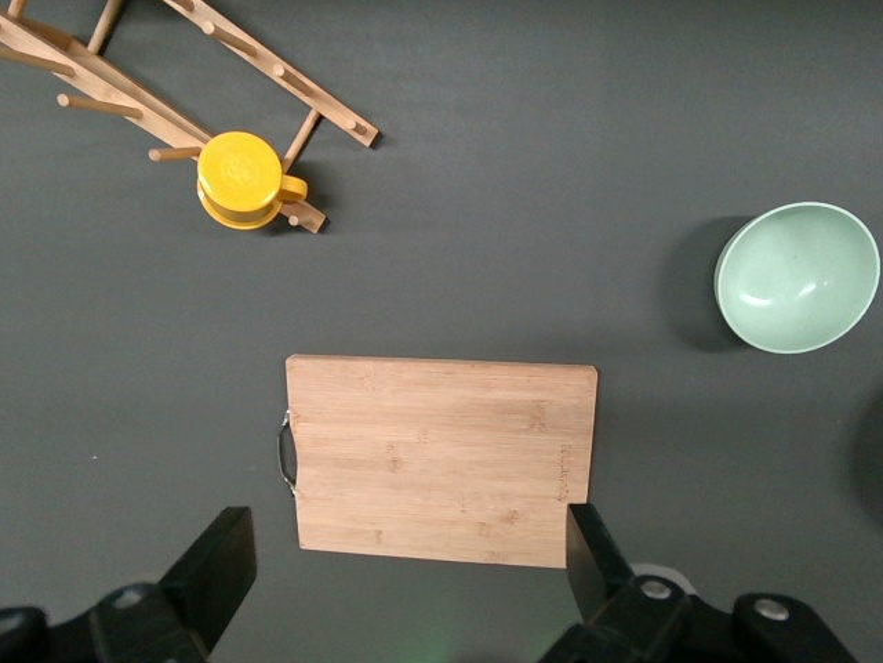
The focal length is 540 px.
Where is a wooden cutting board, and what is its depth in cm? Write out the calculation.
Location: (431, 459)
Edge pixels: (297, 455), (588, 467)
Span in the image = sqrt((588 - 297)^2 + (467 - 455)^2) = 291 px
True span: about 32.4 cm
Depth = focal length * true span / span in the image = 540 * 32.4 / 291 = 60.1 cm
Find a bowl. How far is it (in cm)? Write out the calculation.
Location: (798, 272)
Edge pixels: (766, 212), (831, 342)
Span in the image = sqrt((831 - 766)^2 + (342 - 212)^2) = 145 px
True span: about 13.0 cm
Depth = focal length * true span / span in the image = 540 * 13.0 / 145 = 48.4 cm
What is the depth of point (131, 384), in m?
0.620
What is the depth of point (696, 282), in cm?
53.2
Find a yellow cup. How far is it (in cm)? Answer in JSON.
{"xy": [243, 187], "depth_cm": 44.5}
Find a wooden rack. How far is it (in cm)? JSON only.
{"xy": [35, 44], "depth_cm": 47.2}
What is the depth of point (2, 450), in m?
0.659
